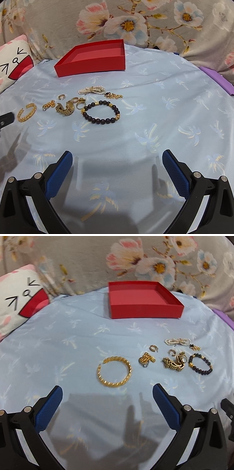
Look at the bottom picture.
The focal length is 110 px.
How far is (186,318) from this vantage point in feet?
1.12

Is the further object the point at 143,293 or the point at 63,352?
the point at 143,293

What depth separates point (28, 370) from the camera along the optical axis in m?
0.18

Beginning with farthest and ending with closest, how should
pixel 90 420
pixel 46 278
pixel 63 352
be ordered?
pixel 46 278 > pixel 63 352 > pixel 90 420

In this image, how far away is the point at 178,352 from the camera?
0.23 meters

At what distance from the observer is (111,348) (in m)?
0.23

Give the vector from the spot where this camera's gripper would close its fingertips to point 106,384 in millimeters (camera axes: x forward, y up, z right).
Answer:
(39, -15, -4)

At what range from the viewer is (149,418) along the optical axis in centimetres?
13.1

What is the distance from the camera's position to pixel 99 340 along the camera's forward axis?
0.25 meters

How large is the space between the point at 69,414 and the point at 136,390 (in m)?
0.11

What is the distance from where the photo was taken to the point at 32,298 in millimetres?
339

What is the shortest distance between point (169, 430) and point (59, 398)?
14.9 centimetres

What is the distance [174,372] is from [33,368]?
28.4 cm

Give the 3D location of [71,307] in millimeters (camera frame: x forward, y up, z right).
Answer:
(375, 176, -173)

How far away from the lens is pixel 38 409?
60 millimetres

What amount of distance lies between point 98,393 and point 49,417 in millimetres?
94

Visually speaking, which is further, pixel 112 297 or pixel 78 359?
pixel 112 297

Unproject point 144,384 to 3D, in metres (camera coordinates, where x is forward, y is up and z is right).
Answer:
(0.171, -0.051, 0.046)

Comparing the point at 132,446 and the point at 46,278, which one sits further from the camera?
the point at 46,278

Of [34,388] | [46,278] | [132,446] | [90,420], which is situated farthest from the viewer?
[46,278]

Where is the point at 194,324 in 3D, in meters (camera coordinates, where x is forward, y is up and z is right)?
(0.320, 0.102, 0.282)

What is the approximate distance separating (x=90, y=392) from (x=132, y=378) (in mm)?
71

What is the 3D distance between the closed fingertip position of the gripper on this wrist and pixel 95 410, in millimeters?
52

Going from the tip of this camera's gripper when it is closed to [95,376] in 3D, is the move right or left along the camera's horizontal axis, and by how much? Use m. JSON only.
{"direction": "left", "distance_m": 0.023}

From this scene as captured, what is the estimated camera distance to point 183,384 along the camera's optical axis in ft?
0.55

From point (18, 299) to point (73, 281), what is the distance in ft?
0.96

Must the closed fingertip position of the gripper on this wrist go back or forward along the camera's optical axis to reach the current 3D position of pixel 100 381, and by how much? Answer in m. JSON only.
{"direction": "forward", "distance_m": 0.045}
